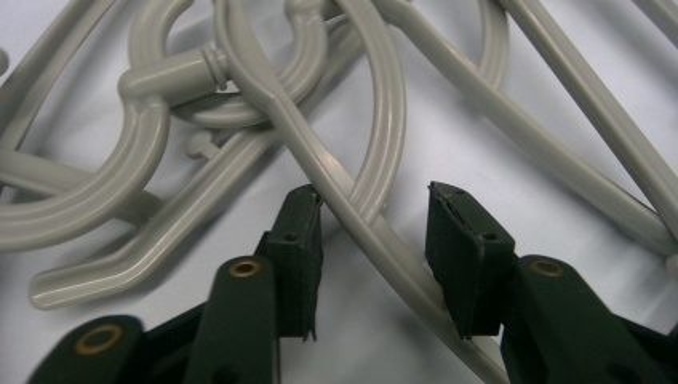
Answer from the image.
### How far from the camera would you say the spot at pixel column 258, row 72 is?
3.9 inches

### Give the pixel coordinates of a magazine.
Not found

